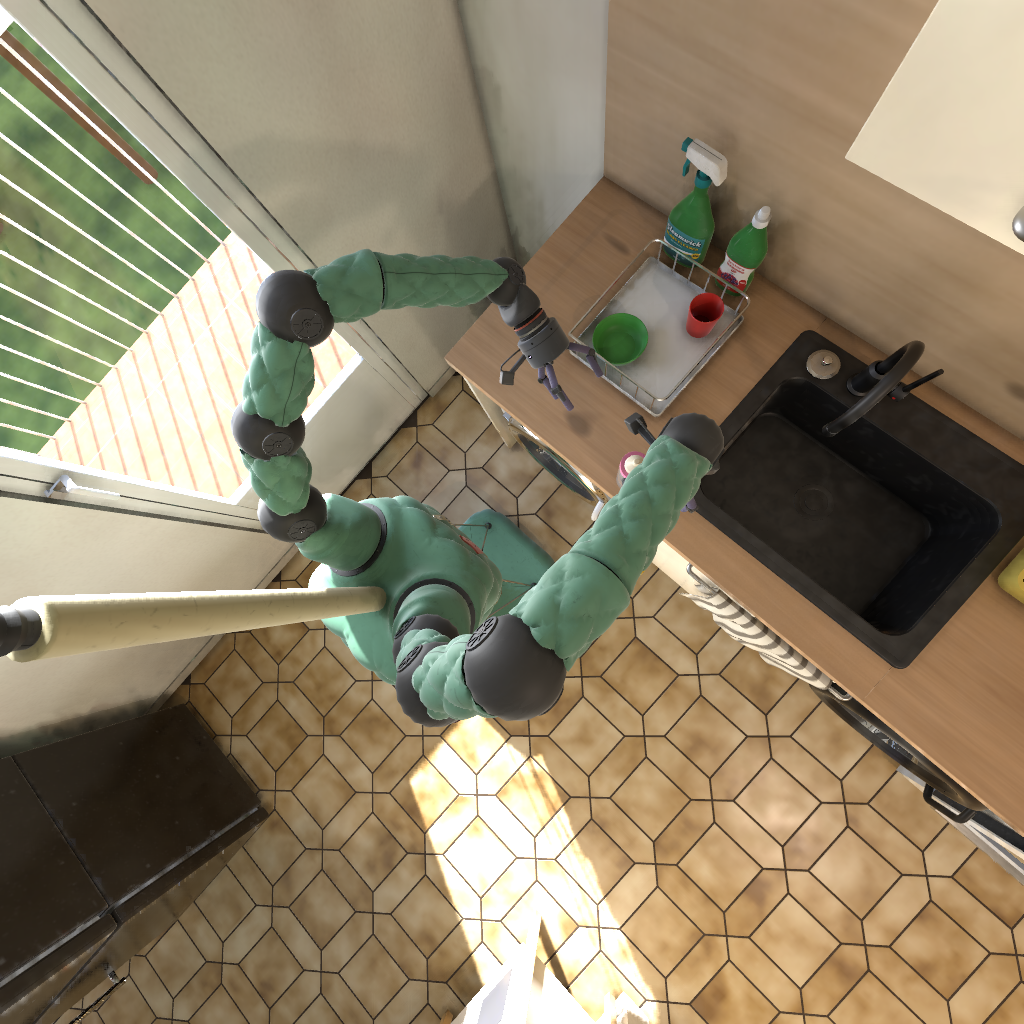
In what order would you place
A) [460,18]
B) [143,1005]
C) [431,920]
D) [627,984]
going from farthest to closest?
[143,1005]
[431,920]
[627,984]
[460,18]

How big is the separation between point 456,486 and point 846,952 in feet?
7.211

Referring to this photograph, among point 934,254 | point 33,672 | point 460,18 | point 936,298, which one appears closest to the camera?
point 934,254

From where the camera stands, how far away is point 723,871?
5.562ft

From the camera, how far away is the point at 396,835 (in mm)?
1905

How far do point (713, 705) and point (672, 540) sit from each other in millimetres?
1096

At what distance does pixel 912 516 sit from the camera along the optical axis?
1.105 metres

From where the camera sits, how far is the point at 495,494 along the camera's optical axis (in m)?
2.039

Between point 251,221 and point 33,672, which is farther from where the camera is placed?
point 33,672

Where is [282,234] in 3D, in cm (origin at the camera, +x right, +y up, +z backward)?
(-56.6, 68.5, -114.9)

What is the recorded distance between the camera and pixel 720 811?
5.656ft

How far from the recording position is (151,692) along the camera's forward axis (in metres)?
2.036

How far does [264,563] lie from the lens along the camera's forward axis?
79.95 inches

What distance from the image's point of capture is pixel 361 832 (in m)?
1.930

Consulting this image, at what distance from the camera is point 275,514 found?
0.809 meters

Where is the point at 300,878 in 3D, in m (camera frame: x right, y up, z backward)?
(-0.884, -1.531, -1.944)

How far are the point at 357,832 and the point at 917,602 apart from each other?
2107mm

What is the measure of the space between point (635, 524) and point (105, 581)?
1686 mm

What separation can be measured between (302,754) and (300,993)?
90.5 cm

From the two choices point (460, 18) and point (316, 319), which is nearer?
point (316, 319)

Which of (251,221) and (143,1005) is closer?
(251,221)

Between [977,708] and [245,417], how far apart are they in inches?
54.92

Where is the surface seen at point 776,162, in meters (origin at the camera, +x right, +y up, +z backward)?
(0.478, 0.632, -0.841)
